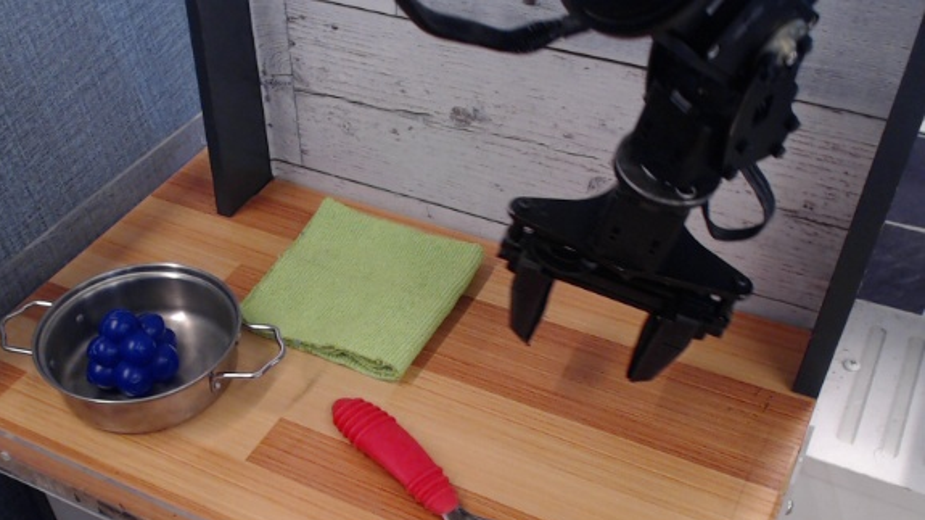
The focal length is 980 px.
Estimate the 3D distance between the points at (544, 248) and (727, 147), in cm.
9.9
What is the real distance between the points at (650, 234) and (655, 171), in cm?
3.0
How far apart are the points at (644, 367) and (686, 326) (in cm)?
3.6
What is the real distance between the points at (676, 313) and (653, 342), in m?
0.017
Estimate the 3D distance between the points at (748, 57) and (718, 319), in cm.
13.5
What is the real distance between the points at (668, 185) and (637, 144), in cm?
1.9
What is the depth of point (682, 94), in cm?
33.3
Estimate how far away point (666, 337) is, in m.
0.413
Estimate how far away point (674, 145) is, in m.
0.343
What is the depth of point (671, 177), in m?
0.351
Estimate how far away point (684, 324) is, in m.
0.403
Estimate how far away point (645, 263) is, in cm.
39.0
